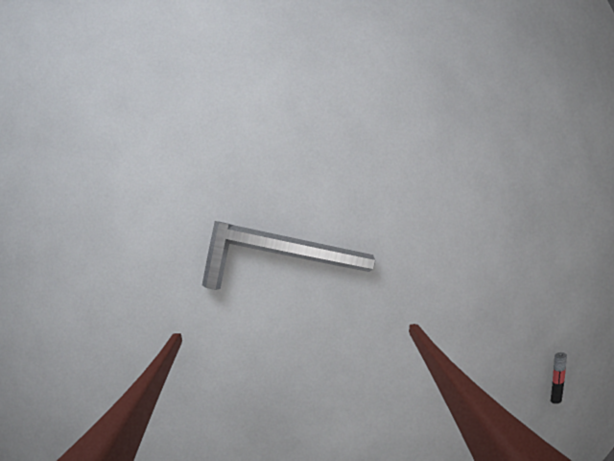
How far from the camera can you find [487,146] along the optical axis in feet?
0.653

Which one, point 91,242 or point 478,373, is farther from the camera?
point 478,373

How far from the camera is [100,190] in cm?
15.7

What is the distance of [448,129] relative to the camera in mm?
193

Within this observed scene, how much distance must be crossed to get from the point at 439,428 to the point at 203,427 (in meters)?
0.151

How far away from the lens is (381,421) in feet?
0.647

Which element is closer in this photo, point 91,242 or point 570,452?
point 91,242

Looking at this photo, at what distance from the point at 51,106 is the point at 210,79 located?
0.283 feet

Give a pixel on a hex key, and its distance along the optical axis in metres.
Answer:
[275, 246], 0.169 metres

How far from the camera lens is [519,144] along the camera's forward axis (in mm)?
205

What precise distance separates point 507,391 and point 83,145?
306 millimetres

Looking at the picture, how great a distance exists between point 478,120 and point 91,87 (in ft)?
0.710

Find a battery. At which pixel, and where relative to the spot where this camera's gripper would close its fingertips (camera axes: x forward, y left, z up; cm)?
(558, 377), offset (8.6, -20.0, -7.4)

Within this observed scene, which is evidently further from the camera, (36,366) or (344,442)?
(344,442)

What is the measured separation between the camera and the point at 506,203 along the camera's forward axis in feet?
0.671

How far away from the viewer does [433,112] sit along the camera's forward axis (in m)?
0.190

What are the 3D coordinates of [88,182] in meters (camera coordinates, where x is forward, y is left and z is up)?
(0.155, 0.107, 0.023)

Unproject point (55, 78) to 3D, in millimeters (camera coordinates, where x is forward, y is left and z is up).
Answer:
(146, 131, 79)

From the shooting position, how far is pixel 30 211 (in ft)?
0.489
